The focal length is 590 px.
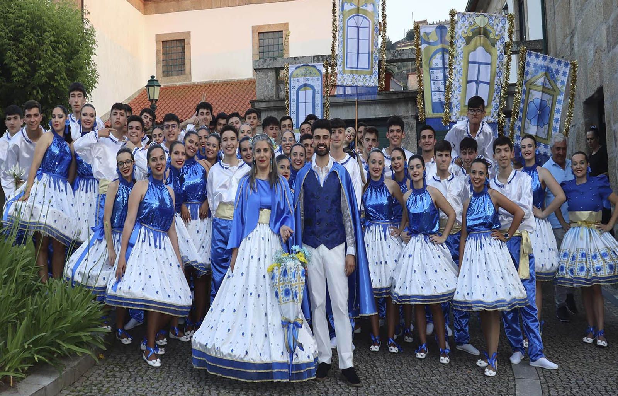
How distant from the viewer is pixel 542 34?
1297 centimetres

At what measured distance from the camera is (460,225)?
251 inches

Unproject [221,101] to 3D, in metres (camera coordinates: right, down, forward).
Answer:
(-3.30, -3.62, 22.06)

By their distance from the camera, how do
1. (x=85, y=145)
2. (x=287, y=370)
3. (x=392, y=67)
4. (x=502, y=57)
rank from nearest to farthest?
(x=287, y=370) → (x=85, y=145) → (x=502, y=57) → (x=392, y=67)

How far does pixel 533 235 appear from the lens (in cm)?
627

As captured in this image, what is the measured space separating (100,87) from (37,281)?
684 inches

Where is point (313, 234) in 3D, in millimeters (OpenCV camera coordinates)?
(38, 317, 5027)

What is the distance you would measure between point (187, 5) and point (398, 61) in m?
14.4

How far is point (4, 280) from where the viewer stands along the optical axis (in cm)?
509

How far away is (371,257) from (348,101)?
869cm

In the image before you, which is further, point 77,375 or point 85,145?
point 85,145

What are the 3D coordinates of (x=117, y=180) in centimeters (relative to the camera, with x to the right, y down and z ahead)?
(-184, -16, 561)

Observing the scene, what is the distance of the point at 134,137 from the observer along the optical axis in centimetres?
680

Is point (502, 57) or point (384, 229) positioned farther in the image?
point (502, 57)

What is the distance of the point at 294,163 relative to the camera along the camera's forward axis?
6297 millimetres

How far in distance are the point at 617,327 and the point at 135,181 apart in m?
5.46

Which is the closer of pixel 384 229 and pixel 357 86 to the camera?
pixel 384 229

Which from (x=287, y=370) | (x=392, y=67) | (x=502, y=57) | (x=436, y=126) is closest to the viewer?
(x=287, y=370)

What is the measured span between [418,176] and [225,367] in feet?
8.51

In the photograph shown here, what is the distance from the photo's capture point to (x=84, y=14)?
63.5 feet

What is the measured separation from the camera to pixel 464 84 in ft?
27.6

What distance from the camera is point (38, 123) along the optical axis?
662 centimetres

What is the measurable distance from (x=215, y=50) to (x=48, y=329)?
21.0 meters
